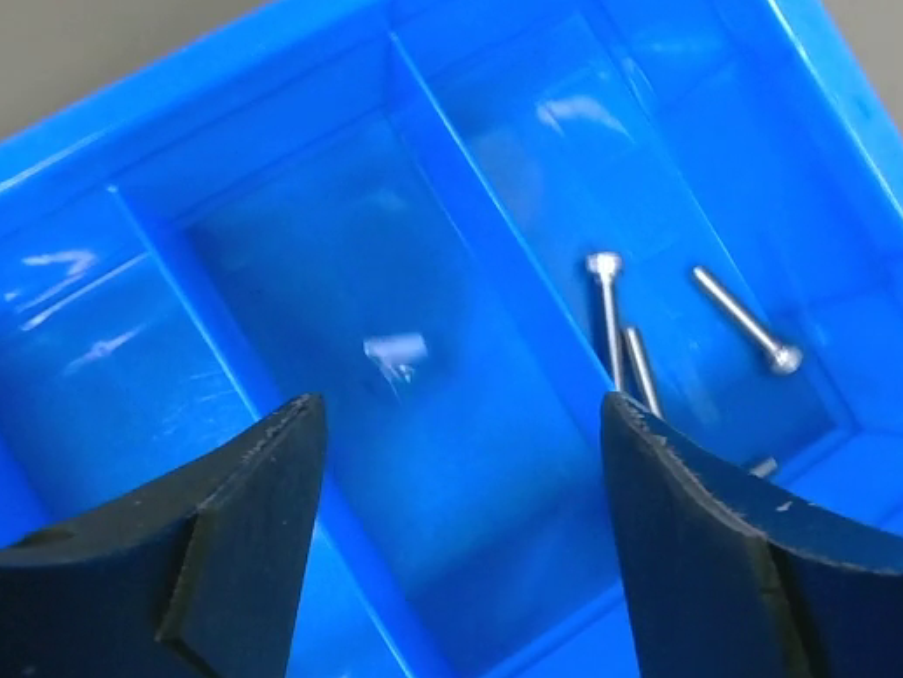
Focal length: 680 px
> Is the blue tray at 348,200 farther than 20 cm from the gripper's fingertips by straight-line distance? (yes/no)
no
> Seen from the wrist camera, is moving the blue tray at 348,200 toward the screw at 786,357 a move to the right or to the left?
right
> In the image, to move the screw at 786,357 to the blue tray at 348,200, is the direction down or up?
up
